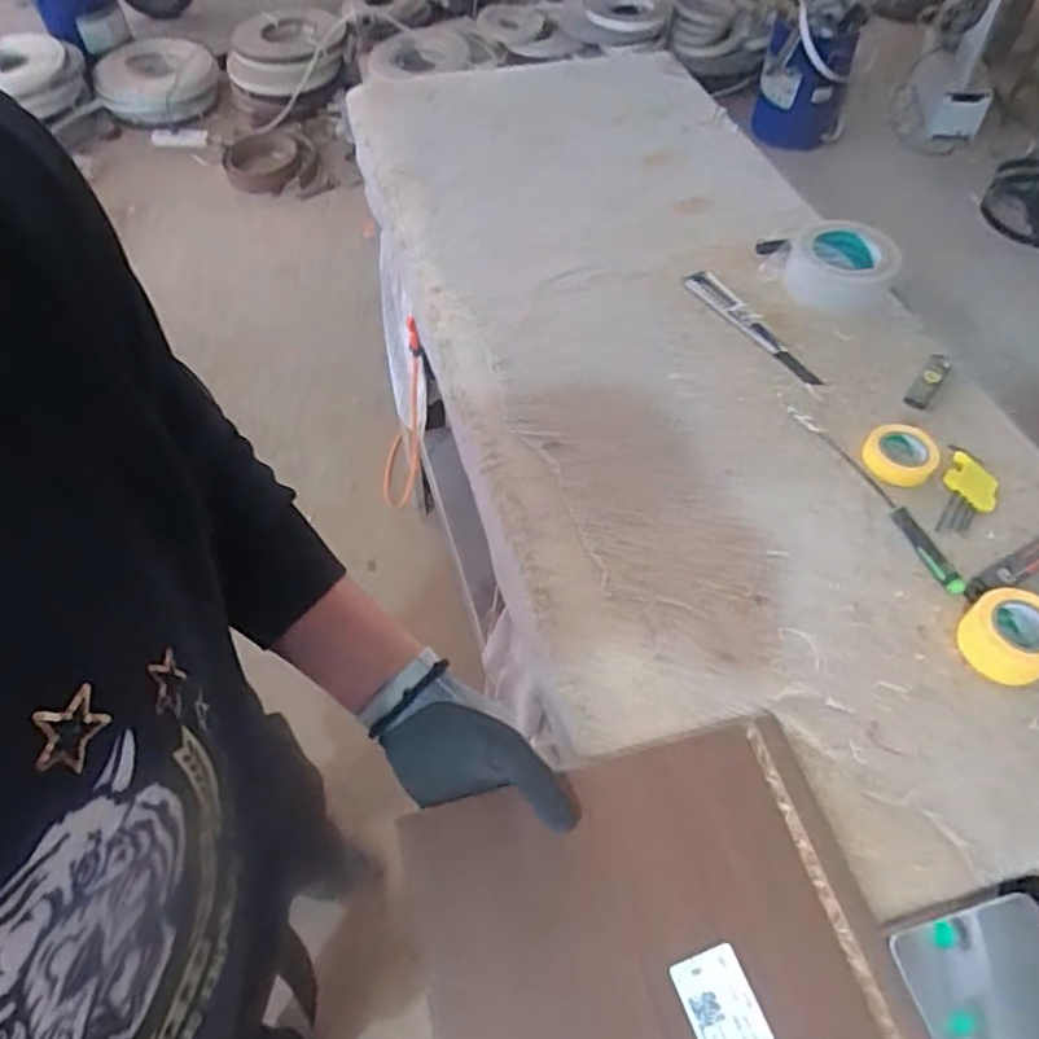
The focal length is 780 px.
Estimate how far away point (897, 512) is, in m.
0.69
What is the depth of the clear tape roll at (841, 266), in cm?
88.2
